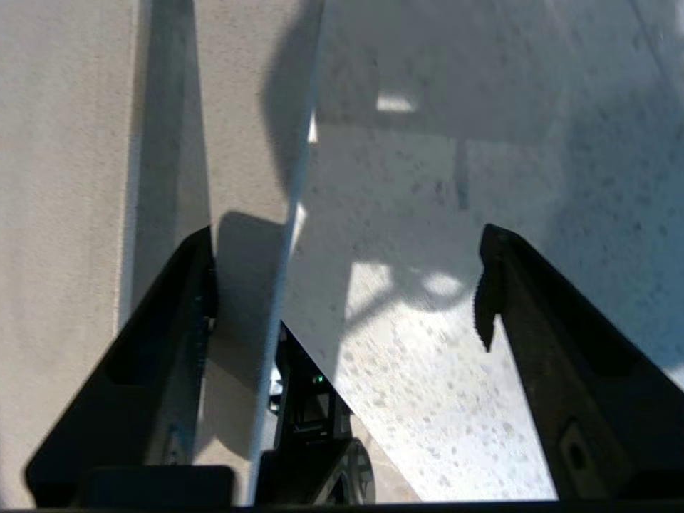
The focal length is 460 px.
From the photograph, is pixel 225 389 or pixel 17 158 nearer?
pixel 225 389

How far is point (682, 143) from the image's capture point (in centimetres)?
15.7

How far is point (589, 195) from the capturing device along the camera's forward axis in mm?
168

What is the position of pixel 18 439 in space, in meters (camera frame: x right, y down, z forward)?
(-0.133, 0.075, 0.178)

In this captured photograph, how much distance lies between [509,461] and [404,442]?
0.048 m

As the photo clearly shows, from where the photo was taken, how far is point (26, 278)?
161 mm

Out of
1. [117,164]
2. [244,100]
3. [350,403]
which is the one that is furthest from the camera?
[350,403]

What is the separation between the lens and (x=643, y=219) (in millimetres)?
167

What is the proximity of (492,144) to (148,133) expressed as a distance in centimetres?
11.8

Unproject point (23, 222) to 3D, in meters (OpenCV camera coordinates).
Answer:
(-0.115, -0.012, 0.156)

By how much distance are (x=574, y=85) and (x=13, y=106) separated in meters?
0.191

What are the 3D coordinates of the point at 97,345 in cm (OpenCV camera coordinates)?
(-8.8, 3.2, 15.8)

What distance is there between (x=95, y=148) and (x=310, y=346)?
120 millimetres

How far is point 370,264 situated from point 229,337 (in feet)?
0.293

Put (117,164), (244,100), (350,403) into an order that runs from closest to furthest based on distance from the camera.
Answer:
(244,100) → (117,164) → (350,403)

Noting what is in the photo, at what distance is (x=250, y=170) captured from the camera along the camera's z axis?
0.112m

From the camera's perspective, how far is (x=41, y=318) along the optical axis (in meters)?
0.163

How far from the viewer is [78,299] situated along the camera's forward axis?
6.19 inches

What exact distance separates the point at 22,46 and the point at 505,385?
225mm

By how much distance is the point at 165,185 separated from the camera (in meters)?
0.139

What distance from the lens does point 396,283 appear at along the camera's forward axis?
0.632 ft

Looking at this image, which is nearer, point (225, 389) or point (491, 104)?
point (225, 389)
